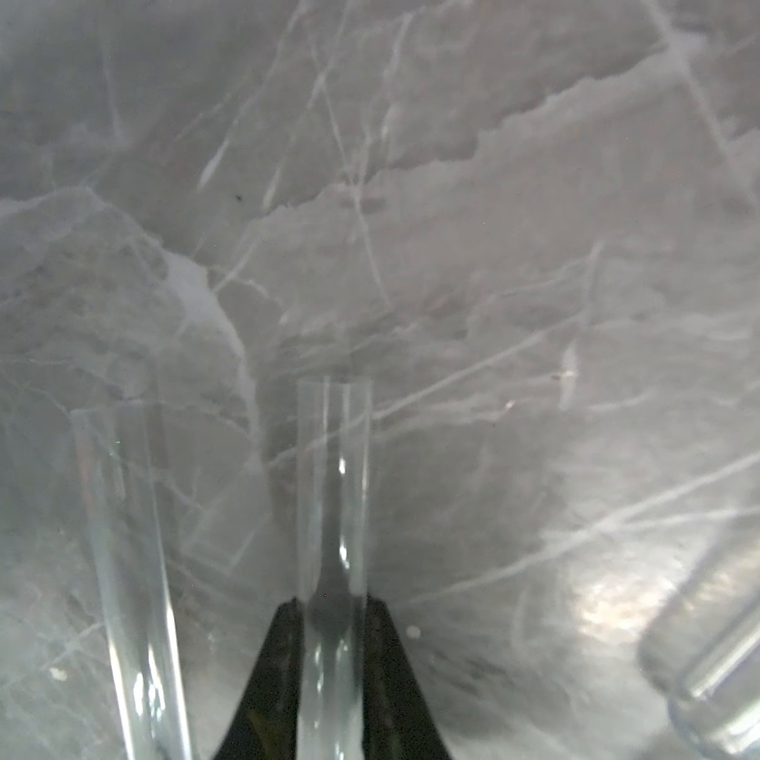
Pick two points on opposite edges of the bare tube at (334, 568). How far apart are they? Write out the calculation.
Real size: about 1.6 cm
Edge pixels: (298, 568), (366, 569)
Size in the image = sqrt((366 - 298)^2 + (569 - 568)^2) = 68 px
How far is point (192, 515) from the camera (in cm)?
10.4
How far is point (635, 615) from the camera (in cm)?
8.0
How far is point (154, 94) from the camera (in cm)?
9.5
